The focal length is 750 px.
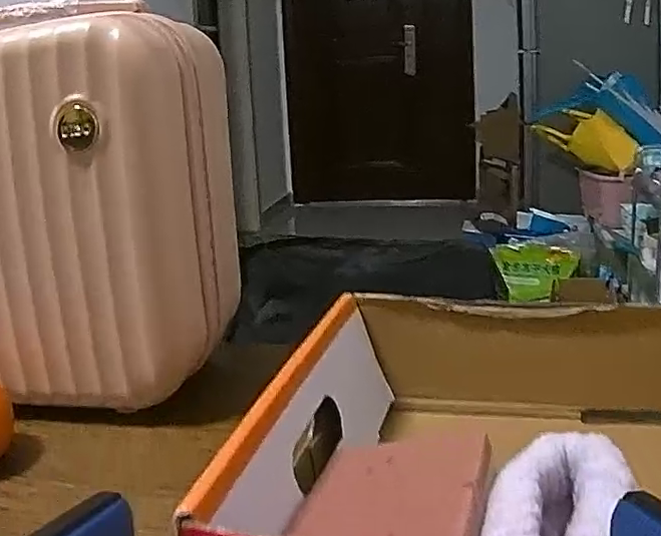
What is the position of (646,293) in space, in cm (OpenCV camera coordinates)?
(88.8, 6.3, 198.5)

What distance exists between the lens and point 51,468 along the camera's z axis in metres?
0.389

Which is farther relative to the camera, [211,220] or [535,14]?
[535,14]

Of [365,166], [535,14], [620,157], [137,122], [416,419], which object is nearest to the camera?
[137,122]

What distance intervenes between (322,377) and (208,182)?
0.552 ft

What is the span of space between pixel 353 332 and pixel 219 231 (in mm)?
134

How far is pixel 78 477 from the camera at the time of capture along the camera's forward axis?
0.381 metres

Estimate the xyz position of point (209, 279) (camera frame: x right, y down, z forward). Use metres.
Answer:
(-0.075, 0.006, 0.461)

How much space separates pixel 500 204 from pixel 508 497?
4.278 m

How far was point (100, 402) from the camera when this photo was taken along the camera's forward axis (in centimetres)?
43.2

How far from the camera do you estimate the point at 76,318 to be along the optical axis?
41.7cm

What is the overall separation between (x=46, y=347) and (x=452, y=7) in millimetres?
4465

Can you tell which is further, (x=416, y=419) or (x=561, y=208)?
(x=561, y=208)

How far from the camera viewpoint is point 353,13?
457.9 centimetres

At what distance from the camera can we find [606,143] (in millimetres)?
2419

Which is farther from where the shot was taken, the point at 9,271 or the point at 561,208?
the point at 561,208

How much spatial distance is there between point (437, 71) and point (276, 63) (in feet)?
3.348

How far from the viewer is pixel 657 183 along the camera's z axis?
185.4 cm

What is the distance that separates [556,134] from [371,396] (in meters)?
2.358

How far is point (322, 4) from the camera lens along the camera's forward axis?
4.594 metres

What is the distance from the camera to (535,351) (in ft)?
1.332

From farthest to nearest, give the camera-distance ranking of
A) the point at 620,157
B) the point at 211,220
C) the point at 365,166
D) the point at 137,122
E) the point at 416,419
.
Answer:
the point at 365,166 → the point at 620,157 → the point at 211,220 → the point at 416,419 → the point at 137,122

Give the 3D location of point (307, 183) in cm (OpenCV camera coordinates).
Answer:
(-15.4, -55.7, 494.3)
